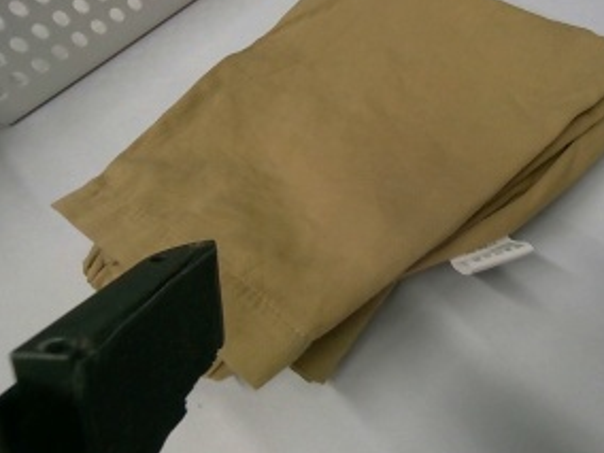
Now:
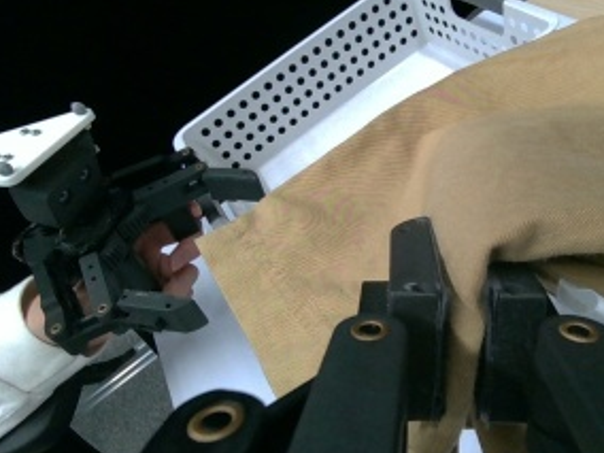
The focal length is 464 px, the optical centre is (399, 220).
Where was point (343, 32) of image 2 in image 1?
out of view
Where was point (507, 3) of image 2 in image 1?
out of view
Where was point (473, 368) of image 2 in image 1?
moved
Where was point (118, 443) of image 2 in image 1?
out of view
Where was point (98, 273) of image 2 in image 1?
out of view
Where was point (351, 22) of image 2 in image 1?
out of view
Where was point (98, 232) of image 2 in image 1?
out of view
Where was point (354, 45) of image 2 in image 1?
out of view
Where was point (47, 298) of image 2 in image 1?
out of view
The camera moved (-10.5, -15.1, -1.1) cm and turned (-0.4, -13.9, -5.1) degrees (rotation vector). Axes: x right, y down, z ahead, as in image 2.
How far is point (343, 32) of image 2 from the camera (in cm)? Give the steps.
Same point in image 1: out of view, so can't triangulate
Depth by eye: about 46.7 cm
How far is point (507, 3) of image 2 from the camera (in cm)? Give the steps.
Same point in image 1: out of view, so can't triangulate
Depth by eye: about 37.6 cm
